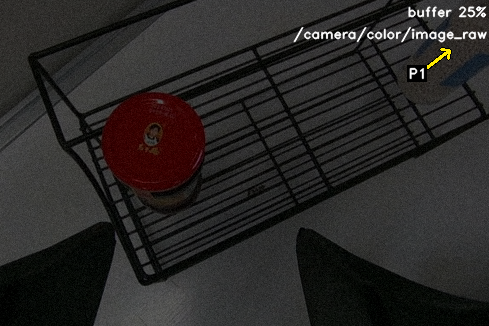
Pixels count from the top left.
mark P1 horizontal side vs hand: right
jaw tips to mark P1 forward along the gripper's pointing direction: 9 inches
